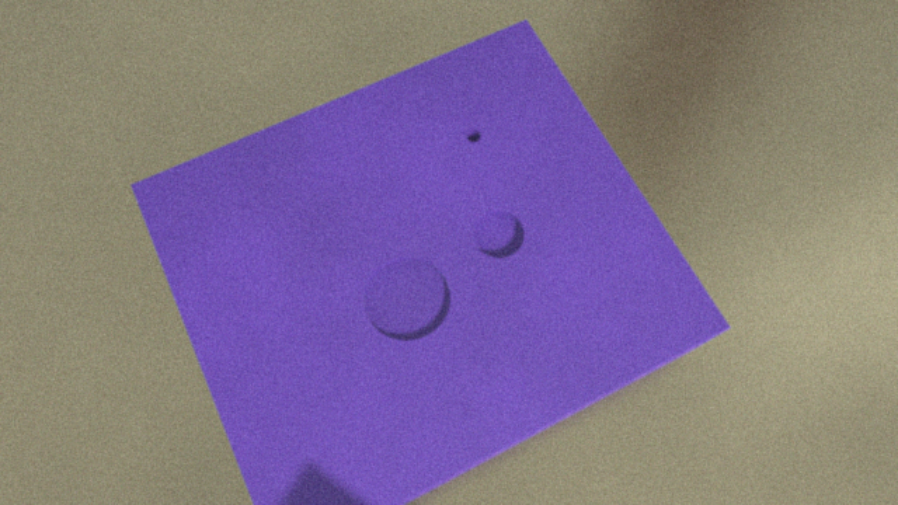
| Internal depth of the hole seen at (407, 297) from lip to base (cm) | 0.4 |
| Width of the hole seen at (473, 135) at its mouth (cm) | 0.6 |
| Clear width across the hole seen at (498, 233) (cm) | 2.0 |
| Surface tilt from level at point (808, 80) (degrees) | 0 |
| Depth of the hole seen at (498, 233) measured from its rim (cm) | 0.5 |
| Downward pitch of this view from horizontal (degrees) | 70 |
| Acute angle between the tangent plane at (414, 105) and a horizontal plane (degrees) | 0 |
